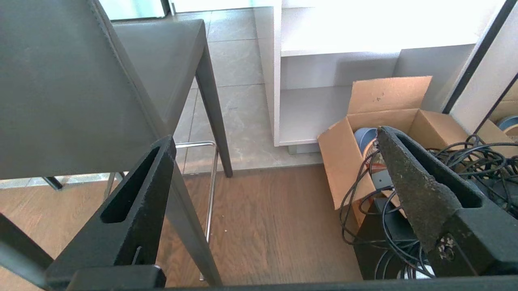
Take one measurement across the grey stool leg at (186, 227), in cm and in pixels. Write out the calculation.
Real span ≈ 4.0 cm
Edge pixels: (176, 231), (199, 223)
Span in the image = √((199 − 176)² + (231 − 223)²) = 24 px
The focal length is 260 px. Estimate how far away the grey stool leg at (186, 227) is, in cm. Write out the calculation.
Depth = focal length × real span ÷ span in the image = 260 × 4.0 ÷ 24 = 43.3 cm
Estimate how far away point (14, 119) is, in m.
0.257
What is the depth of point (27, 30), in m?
0.196
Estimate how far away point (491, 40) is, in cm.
66.8
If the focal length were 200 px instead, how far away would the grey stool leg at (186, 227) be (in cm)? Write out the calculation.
Depth = focal length × real span ÷ span in the image = 200 × 4.0 ÷ 24 = 33.3 cm
